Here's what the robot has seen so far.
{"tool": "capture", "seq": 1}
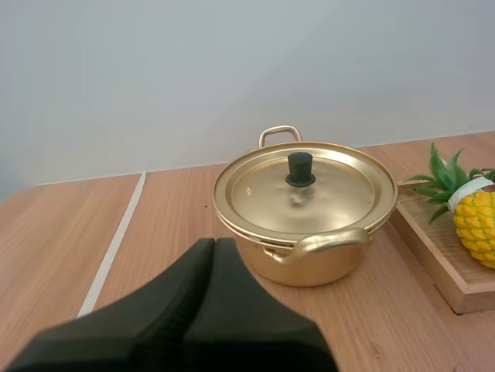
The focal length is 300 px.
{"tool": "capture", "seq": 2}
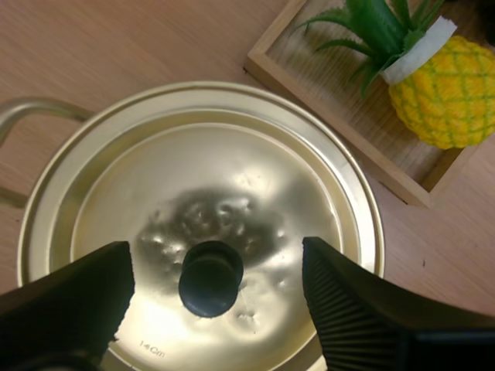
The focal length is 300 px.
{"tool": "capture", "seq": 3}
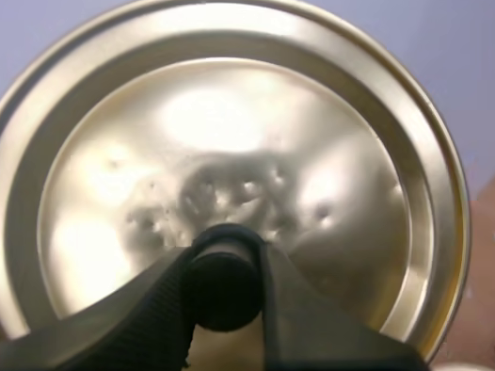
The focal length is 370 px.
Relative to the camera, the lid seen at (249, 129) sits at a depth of 15cm.
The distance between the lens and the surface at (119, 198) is 15cm.
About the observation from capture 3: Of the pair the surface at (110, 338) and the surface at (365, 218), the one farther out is the surface at (365, 218).
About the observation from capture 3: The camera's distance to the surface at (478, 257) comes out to 49cm.
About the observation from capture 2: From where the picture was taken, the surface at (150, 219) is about 14cm away.
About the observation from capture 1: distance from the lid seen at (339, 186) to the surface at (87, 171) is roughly 41cm
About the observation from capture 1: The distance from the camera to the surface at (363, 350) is 22cm.
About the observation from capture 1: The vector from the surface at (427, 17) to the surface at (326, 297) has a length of 39cm.
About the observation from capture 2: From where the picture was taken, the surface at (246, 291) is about 14cm away.
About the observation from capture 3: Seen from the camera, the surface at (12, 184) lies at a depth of 14cm.
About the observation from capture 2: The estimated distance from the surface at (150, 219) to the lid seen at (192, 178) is 3cm.
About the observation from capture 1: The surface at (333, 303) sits 26cm from the camera.
